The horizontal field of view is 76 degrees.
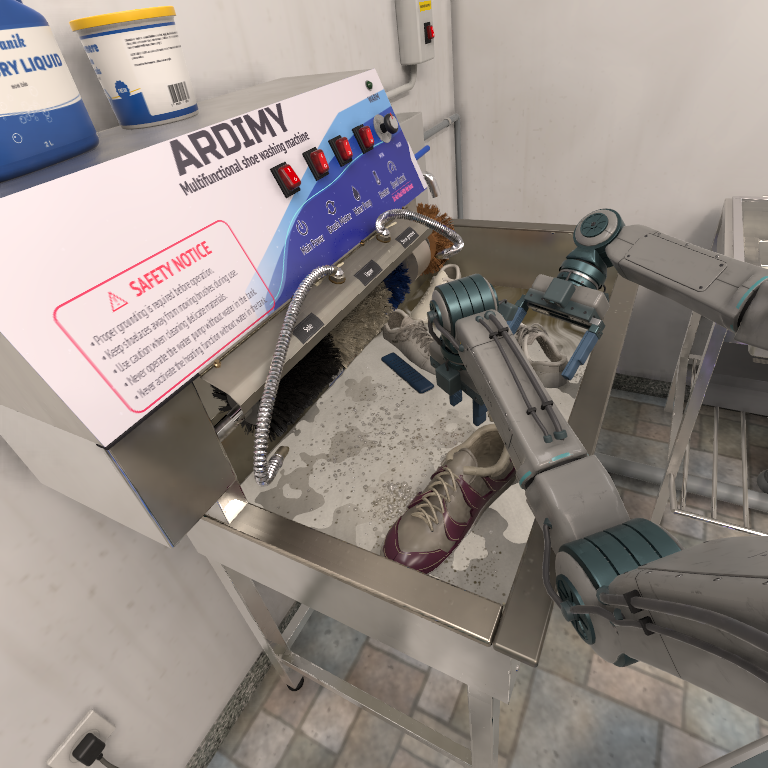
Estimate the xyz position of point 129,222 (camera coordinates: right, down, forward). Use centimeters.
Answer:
(-24.0, -15.2, 46.2)

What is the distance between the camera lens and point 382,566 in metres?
0.545

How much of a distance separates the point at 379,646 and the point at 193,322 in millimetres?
1107

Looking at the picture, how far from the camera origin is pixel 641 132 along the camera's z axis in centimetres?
142.0

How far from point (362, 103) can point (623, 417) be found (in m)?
1.518

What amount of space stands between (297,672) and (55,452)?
94.6cm

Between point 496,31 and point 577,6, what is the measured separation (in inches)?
8.86

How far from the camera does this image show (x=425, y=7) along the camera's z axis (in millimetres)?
1208

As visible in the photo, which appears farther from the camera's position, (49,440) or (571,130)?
(571,130)

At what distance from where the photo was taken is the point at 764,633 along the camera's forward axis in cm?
18.7

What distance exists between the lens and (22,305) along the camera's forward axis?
1.279 feet

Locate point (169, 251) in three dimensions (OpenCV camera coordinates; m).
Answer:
(-0.214, -0.132, 0.490)

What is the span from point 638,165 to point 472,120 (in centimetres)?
53.7

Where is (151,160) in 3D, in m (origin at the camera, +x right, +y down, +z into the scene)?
(-0.230, -0.221, 0.486)

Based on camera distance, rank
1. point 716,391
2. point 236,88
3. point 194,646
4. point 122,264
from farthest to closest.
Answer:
point 716,391
point 194,646
point 236,88
point 122,264

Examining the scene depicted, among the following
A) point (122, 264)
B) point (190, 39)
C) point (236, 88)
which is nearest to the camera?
point (122, 264)

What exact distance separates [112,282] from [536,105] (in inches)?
58.50

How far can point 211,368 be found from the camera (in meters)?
0.510

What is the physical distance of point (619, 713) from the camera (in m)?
1.107

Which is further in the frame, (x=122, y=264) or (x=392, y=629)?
(x=392, y=629)

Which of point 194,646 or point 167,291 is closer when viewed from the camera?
point 167,291

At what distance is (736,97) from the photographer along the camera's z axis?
4.198 ft

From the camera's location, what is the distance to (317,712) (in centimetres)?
118.8
